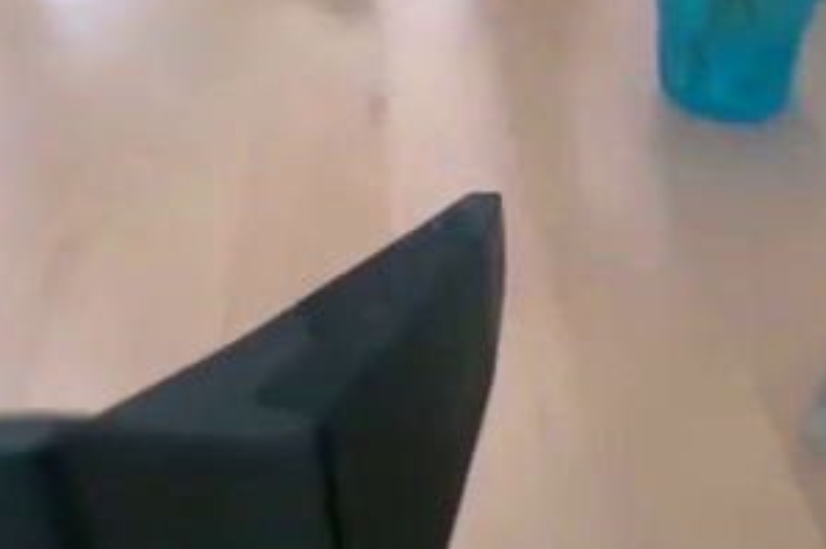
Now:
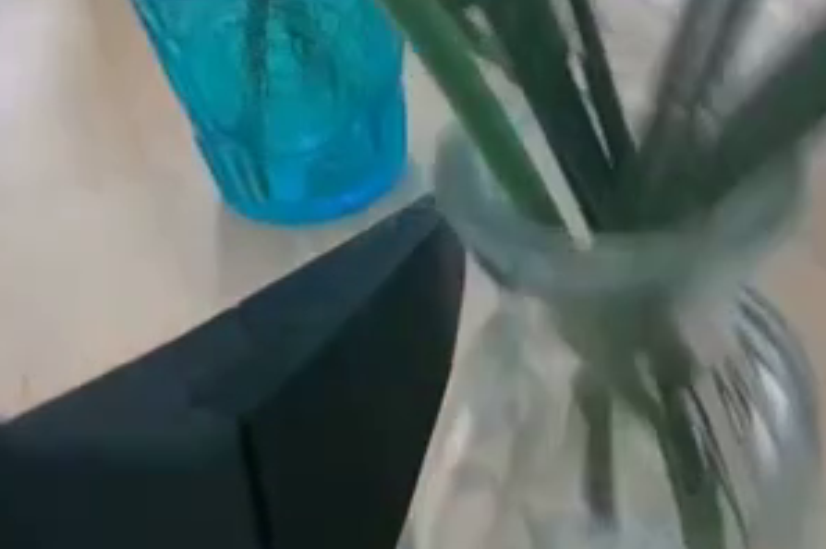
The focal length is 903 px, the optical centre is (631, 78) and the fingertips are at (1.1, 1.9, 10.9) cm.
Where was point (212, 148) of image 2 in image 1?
[671, 52]
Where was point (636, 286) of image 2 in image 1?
out of view
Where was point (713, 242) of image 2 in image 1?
out of view
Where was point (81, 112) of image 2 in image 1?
[550, 14]
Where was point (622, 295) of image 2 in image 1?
out of view
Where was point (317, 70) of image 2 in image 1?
[752, 20]
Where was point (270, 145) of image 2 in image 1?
[712, 59]
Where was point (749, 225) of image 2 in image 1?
out of view
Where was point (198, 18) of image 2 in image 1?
out of view
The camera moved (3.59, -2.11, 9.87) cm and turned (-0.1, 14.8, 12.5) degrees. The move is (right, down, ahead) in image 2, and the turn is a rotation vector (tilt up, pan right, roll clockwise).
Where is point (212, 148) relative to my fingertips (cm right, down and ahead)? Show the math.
In image 1: (671, 52)
Lens distortion: small
Without the rotation = (671, 52) rotated by (0.1, -14.8, -12.5) degrees = (430, 67)
Parallax in x = 430 − 212 = 218 px
Pixels from centre = 430 − 631 = -201 px
Depth = (focal length × move right − pixels from centre × move ahead) / parallax = (903 × 3.59 − (-201) × 9.87) / 218 = (3241.77 − (-1983.87)) / 218 = 5225.64 / 218 = 24.0 cm
Right of the camera = (x − centre x) × depth / focal length = (212 − 631) × 24.0 / 903 = -11.1 cm
Down from the camera = (y − centre y) × depth / focal length = (148 − 78) × 24.0 / 903 = 1.9 cm
From the fingertips = (right, down, depth) − fingertips = (-11.1, 1.9, 24.0) − (1.1, 1.9, 10.9) = (-12.2, 0.0, 13.1) cm
Between the fingers? no
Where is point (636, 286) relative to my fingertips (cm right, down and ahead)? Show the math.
In image 1: out of view, so can't triangulate
Estimated depth ≈ 9.3 cm
Right of the camera = (x − centre x) × depth / focal length = (636 − 631) × 9.3 / 903 = 0.1 cm
Down from the camera = (y − centre y) × depth / focal length = (286 − 78) × 9.3 / 903 = 2.1 cm
From the fingertips = (right, down, depth) − fingertips = (0.1, 2.1, 9.3) − (1.1, 1.9, 10.9) = (-1.0, 0.2, -1.6) cm
Between the fingers? yes
